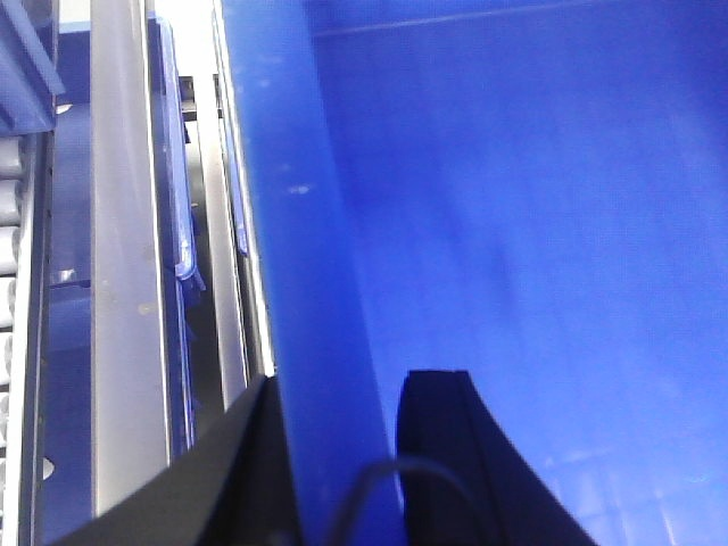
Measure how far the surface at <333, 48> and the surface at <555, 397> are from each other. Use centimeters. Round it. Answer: Approximately 20 cm.
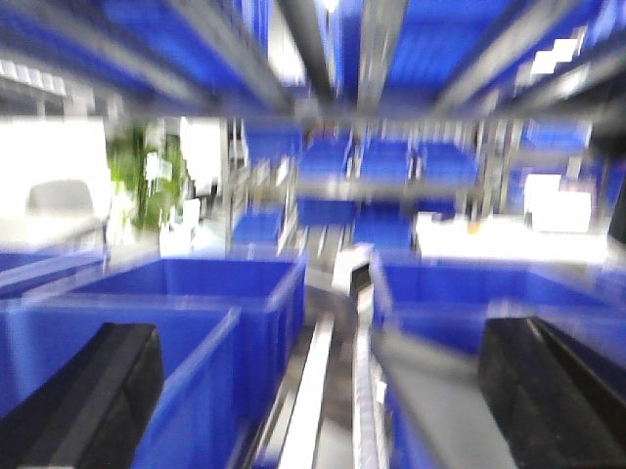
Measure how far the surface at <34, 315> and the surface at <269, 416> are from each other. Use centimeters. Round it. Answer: Approximately 35 cm.
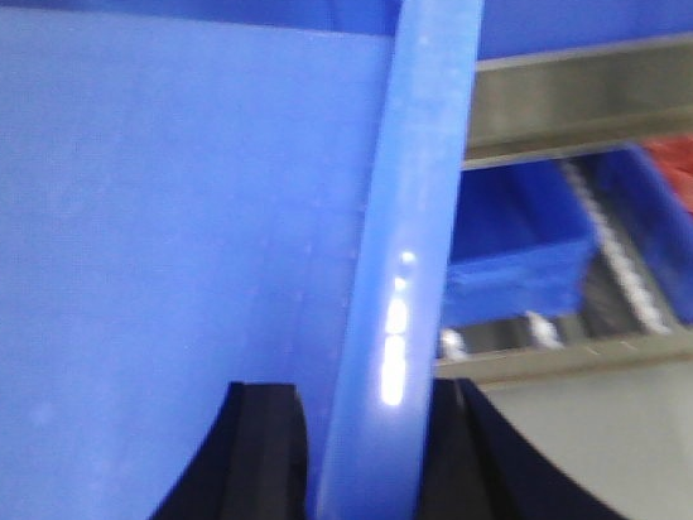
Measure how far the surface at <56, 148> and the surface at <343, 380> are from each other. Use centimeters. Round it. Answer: Approximately 24 cm.
